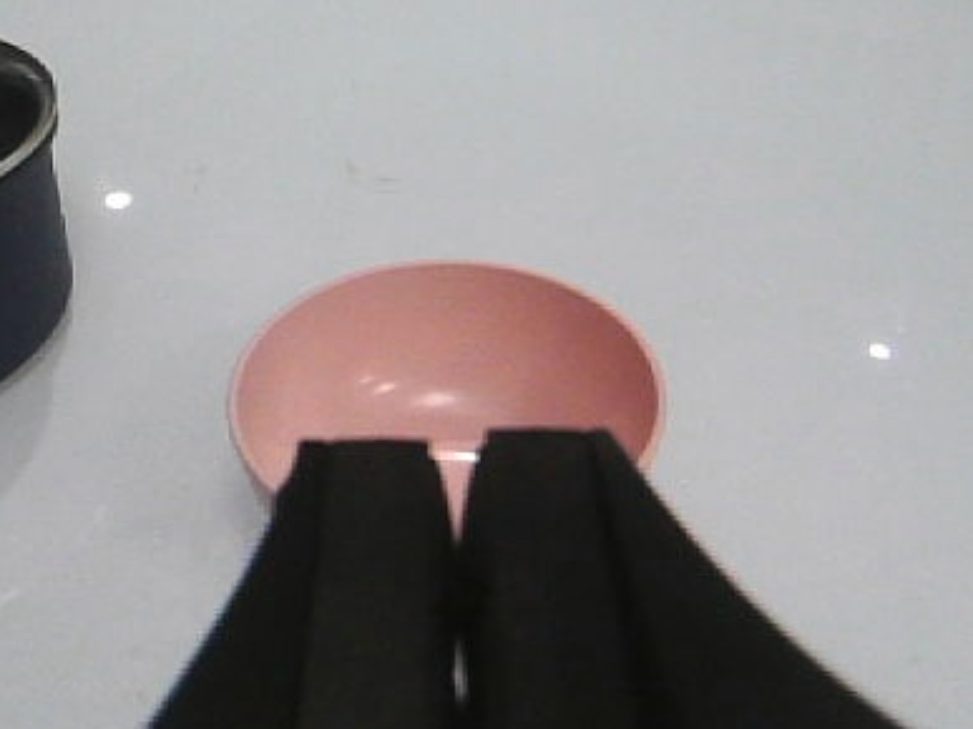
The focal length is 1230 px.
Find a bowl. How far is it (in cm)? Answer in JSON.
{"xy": [431, 350], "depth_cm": 43.9}
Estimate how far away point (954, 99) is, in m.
0.68
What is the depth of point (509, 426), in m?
0.42
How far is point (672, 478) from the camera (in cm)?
42.7
